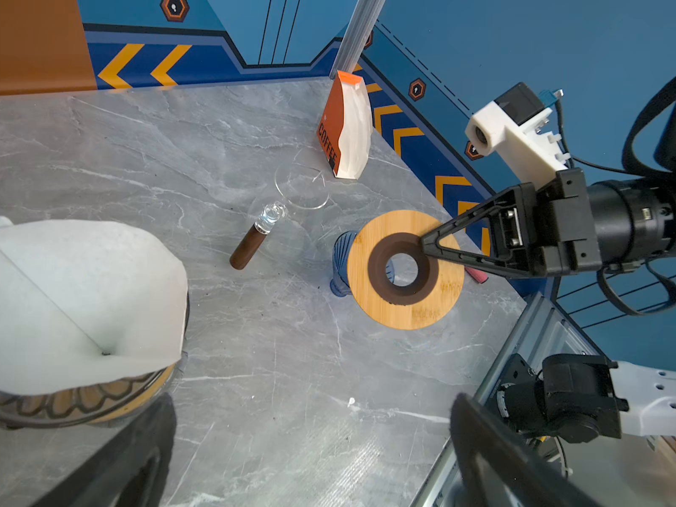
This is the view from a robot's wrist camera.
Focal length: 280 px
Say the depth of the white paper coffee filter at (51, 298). Roughly 17 centimeters
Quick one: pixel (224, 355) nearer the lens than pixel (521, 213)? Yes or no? No
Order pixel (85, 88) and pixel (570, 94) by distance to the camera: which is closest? Pixel (85, 88)
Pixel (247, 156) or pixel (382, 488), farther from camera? Pixel (247, 156)
